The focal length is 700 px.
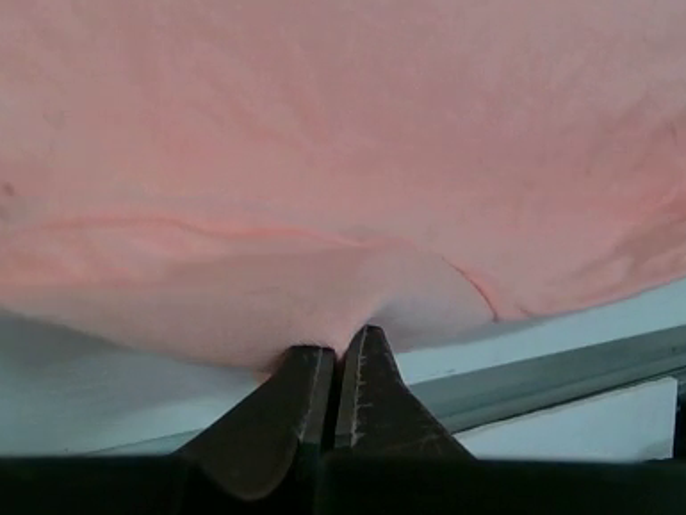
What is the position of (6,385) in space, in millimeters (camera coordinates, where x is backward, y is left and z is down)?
(-252, 120, 46)

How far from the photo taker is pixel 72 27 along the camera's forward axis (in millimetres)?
253

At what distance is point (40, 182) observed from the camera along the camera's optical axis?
9.69 inches

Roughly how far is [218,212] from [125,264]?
0.149ft

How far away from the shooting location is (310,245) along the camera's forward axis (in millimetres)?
309

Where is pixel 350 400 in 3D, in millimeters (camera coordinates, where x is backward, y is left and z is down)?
(-100, -1, 20)

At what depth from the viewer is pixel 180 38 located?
0.28m

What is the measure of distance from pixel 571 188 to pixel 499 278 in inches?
3.36

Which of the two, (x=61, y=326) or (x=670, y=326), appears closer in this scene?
(x=61, y=326)

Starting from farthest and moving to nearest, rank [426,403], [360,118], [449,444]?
1. [426,403]
2. [360,118]
3. [449,444]

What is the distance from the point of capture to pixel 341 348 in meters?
0.13

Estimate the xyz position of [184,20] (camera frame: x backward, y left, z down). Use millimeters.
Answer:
(-276, 62, -93)

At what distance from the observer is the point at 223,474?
72 millimetres

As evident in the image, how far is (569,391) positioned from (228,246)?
26.4 centimetres

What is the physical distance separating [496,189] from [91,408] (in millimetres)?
232

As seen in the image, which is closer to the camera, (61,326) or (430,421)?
(430,421)

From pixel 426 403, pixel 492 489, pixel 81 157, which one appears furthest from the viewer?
pixel 426 403

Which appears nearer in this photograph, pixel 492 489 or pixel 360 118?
pixel 492 489

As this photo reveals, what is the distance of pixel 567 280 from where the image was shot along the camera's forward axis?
404 millimetres

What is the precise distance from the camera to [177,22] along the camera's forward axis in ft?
0.90

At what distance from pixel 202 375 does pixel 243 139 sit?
0.10 meters

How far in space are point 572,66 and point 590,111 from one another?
0.101ft

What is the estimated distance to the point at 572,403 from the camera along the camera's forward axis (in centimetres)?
43.6
